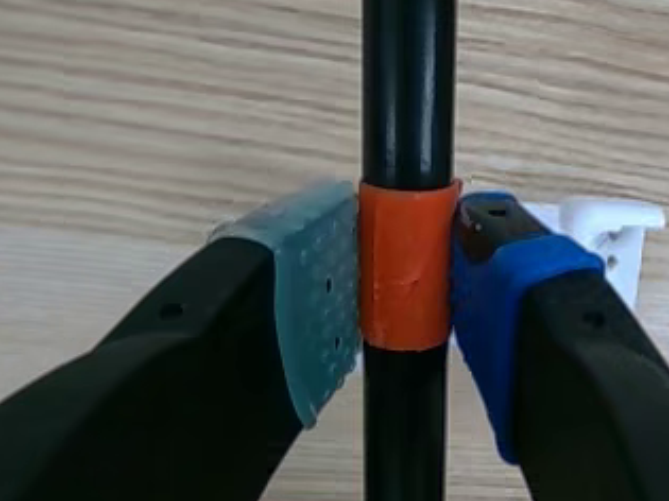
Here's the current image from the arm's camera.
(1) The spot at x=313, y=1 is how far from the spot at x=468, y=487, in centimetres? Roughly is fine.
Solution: 15 cm
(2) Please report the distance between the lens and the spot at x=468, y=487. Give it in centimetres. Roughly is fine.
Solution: 26 cm
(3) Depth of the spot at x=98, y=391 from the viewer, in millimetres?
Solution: 75 mm
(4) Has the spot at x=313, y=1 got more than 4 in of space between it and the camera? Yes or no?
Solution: yes
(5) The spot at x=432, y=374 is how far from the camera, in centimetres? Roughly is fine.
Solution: 11 cm
